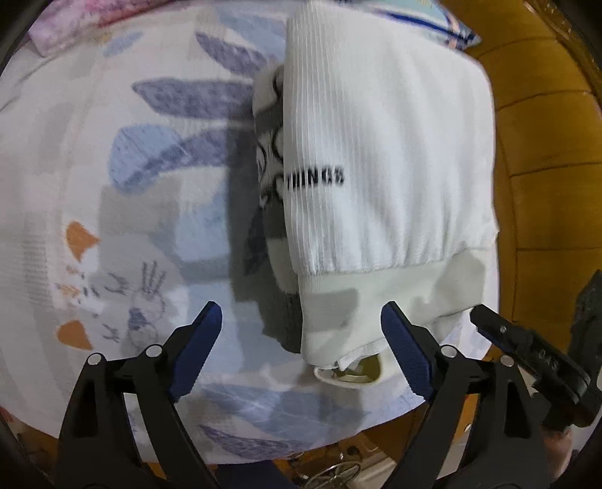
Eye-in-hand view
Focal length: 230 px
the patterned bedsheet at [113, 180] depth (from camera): 18.5 centimeters
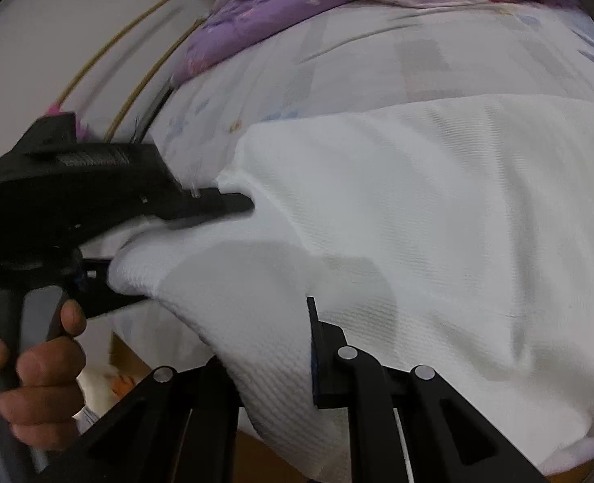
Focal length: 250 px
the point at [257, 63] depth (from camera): 53.0 centimeters
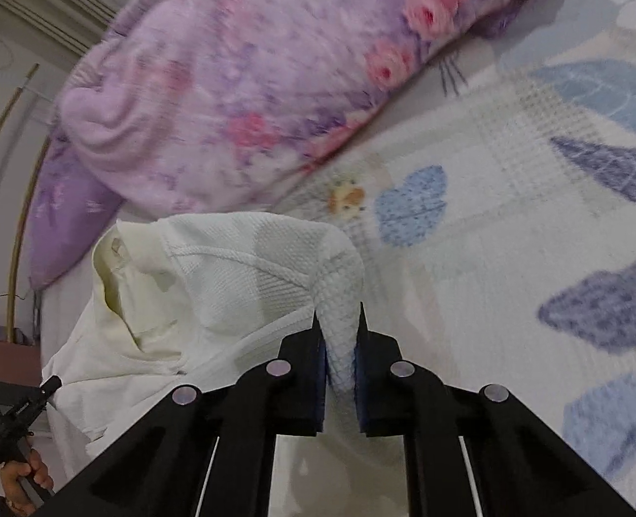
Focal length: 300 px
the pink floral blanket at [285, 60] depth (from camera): 22.7 centimeters
